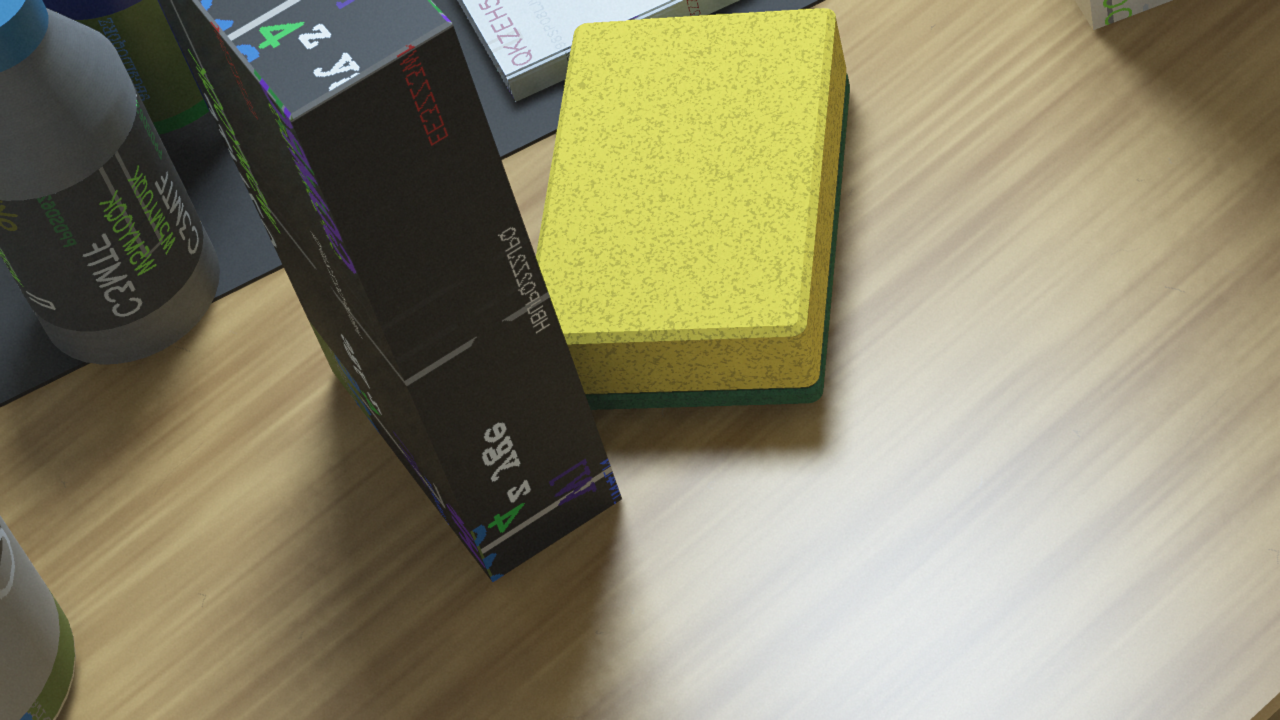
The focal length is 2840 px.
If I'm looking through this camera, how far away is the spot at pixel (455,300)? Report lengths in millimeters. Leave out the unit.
641
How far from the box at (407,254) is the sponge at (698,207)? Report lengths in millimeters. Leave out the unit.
130
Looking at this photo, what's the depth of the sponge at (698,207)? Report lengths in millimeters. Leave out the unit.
734
